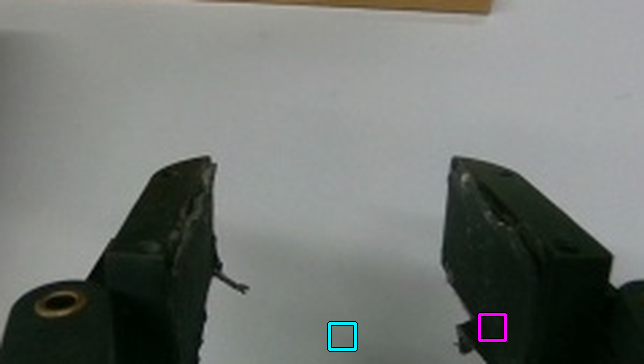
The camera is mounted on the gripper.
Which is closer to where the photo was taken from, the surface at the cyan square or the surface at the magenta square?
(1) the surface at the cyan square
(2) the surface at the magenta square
(2)
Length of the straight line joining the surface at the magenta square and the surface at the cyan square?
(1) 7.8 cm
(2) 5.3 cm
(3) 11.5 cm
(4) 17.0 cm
(2)
